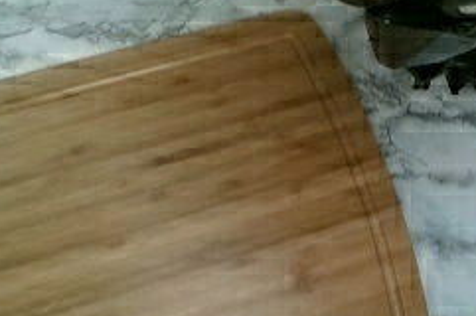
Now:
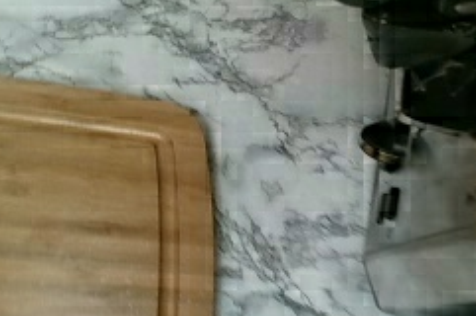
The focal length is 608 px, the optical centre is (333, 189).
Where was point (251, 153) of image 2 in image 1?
[350, 27]
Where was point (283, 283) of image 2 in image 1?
[406, 104]
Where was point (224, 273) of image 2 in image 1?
[367, 112]
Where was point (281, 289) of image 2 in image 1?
[406, 108]
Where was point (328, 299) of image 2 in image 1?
[441, 102]
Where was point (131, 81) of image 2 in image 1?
[250, 12]
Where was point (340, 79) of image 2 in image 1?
out of view
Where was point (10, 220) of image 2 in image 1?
[226, 121]
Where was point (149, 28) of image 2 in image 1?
out of view
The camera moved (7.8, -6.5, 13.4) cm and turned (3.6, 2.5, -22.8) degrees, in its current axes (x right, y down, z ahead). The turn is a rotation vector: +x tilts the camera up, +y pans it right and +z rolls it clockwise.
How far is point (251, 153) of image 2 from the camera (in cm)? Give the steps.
In image 1: (350, 27)
Lens distortion: small
Corrected for the turn = (350, 27) rotated by (-3.6, -2.5, 22.8) degrees = (377, 80)
Shift in x = 377 - 251 = 126 px
Pixels from centre = 377 - 333 = 44 px
Depth = (focal length · move right - pixels from centre · move ahead) / shift = (608 · 7.8 - 44 · 13.4) / 126 = (4742.4 - 589.6) / 126 = 4152.8 / 126 = 33.0 cm
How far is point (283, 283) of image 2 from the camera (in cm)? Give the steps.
In image 1: (406, 104)
Lens distortion: small
Corrected for the turn = (406, 104) rotated by (-3.6, -2.5, 22.8) degrees = (399, 171)
Shift in x = 399 - 283 = 116 px
Pixels from centre = 399 - 333 = 66 px
Depth = (focal length · move right - pixels from centre · move ahead) / shift = (608 · 7.8 - 66 · 13.4) / 116 = (4742.4 - 884.4) / 116 = 3858 / 116 = 33.3 cm
